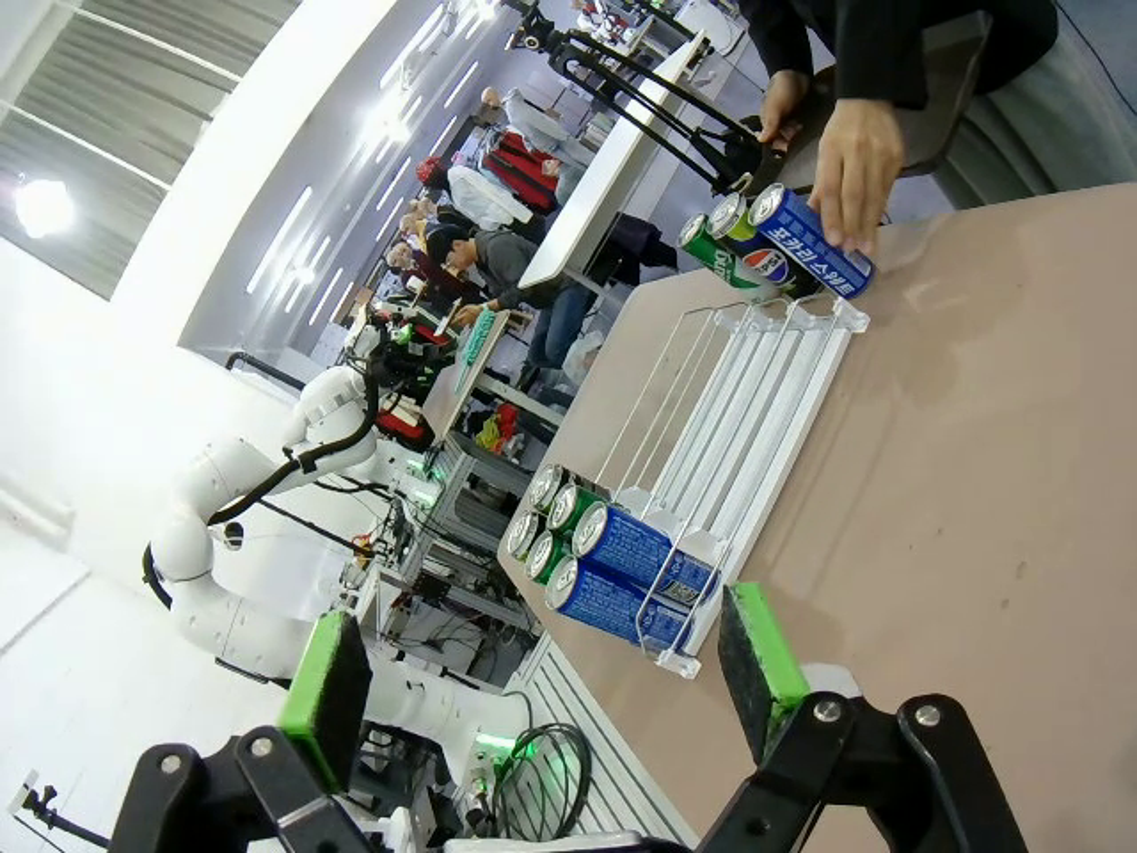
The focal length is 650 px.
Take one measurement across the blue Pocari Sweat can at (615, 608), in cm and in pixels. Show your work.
Actual span ≈ 13.5 cm
Opposite edges: (550, 576), (683, 641)
Apparent span = sqrt((683 - 550)^2 + (641 - 576)^2) = 148 px
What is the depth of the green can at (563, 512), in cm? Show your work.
Actual span ≈ 5.3 cm
Opposite edges: (548, 527), (587, 490)
Apparent span = sqrt((587 - 548)^2 + (527 - 490)^2) = 54 px
Depth = focal length * actual span / apparent span = 650 * 5.3 / 54 = 63.8 cm
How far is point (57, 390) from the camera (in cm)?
329.0
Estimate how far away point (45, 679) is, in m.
2.338
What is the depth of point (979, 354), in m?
0.425
